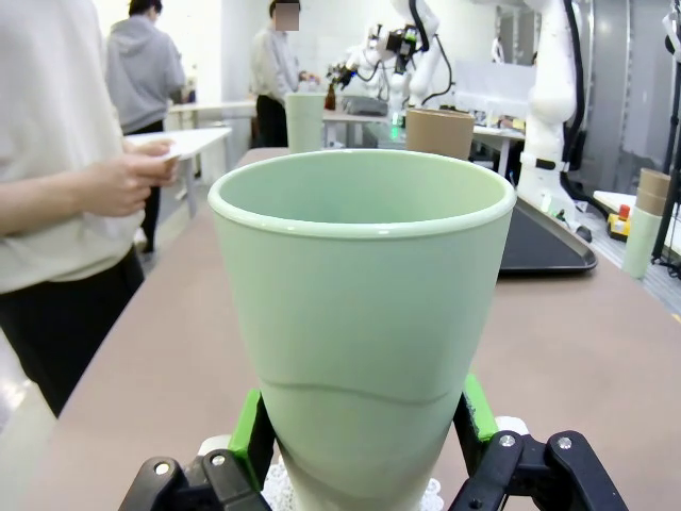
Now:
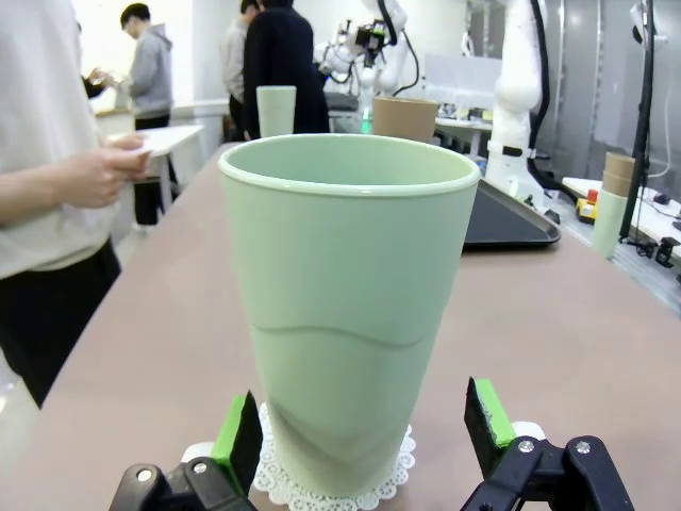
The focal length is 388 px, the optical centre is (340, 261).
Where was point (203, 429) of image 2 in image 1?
hidden
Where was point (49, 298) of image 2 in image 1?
[65, 308]
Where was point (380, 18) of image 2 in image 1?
[412, 23]
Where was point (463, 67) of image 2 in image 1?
[494, 74]
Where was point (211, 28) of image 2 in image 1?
[239, 29]
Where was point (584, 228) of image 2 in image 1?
[616, 245]
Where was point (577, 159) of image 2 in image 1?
[605, 169]
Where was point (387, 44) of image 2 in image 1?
[419, 49]
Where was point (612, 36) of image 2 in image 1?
[641, 45]
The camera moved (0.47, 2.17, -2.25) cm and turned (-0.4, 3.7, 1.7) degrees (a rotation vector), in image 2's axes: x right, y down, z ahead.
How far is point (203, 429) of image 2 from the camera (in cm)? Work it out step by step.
In image 1: hidden, so can't triangulate
Depth ≈ 20.6 cm
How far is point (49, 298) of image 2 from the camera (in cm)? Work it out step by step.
In image 1: (65, 308)
Lens distortion: too large to triangulate
Depth ≈ 45.3 cm
